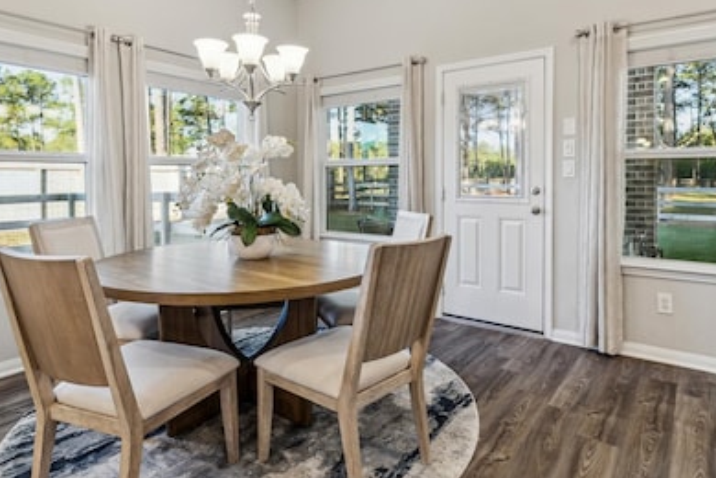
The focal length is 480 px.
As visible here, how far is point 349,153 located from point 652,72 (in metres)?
2.44

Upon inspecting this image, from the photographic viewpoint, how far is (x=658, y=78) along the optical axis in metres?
2.94

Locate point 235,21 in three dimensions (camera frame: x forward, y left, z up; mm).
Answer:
(3863, 1036, 1856)

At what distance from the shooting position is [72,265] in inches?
51.5

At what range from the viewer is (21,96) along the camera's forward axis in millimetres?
2843

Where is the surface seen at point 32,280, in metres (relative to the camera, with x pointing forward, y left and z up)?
(1.39, 0.93, -0.11)

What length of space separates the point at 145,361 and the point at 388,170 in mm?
2838

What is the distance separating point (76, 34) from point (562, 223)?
11.3 feet

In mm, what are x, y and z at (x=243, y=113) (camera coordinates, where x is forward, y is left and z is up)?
(4249, 1045, 1161)

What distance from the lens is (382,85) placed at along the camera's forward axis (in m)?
4.03

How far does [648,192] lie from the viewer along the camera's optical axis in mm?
3075

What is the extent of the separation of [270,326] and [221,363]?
1.81m

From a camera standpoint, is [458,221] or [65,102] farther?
[458,221]

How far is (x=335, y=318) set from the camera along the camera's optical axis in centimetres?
249

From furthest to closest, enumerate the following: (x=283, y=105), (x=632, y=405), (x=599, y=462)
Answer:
1. (x=283, y=105)
2. (x=632, y=405)
3. (x=599, y=462)

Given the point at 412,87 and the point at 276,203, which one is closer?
the point at 276,203

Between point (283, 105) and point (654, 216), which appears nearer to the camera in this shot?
point (654, 216)

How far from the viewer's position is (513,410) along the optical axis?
8.06 ft

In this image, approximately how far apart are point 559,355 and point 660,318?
0.64 m

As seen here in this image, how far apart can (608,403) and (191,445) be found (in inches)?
78.3

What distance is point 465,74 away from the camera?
3.59 meters

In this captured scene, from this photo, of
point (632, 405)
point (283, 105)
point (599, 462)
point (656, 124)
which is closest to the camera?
point (599, 462)

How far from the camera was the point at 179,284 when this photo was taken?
1808 mm
